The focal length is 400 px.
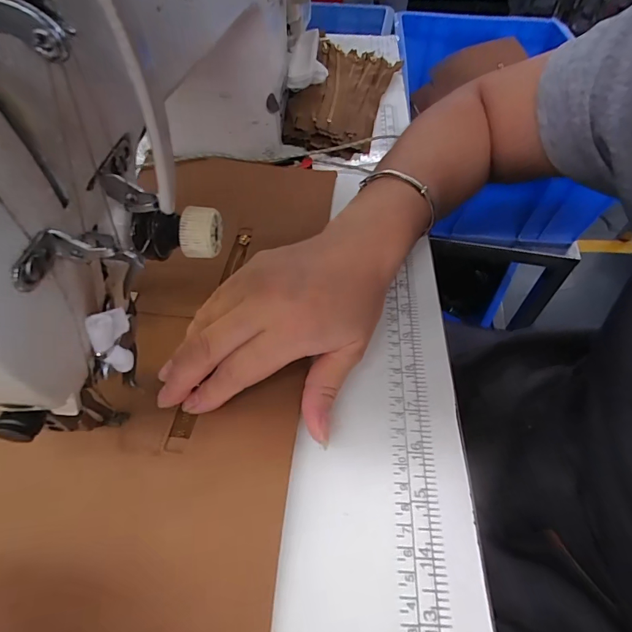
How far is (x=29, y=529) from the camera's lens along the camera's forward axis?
206 millimetres

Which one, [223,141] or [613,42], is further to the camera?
[223,141]

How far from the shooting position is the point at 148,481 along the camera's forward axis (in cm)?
21.9

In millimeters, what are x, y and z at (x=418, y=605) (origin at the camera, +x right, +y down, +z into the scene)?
(49, 135, 194)

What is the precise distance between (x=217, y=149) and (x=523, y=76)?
0.282 meters

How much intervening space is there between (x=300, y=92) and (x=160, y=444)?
0.392m

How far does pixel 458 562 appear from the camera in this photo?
0.204m

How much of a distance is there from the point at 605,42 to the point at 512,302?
2.186 ft

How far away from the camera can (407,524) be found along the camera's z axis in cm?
21.3

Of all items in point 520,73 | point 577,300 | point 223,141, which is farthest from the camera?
point 577,300

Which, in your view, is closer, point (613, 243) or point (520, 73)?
point (520, 73)

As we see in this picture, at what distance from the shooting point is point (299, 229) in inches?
13.84

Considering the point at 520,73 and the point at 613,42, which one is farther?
the point at 520,73

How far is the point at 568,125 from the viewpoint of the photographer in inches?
10.81

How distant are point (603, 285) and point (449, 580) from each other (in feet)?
4.532

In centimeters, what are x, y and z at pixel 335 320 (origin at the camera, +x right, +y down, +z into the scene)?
(1.1, 0.2, 22.5)

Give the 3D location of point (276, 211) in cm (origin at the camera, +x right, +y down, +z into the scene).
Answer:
(-3.5, -9.6, 36.0)

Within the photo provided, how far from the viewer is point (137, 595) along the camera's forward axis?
0.189 meters

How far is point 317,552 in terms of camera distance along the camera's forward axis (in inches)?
8.17

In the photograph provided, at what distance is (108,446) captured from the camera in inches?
9.01

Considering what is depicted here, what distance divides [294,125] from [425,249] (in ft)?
0.682

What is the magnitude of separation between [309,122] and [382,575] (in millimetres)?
396

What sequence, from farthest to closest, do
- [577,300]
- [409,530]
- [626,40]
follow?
[577,300] → [626,40] → [409,530]
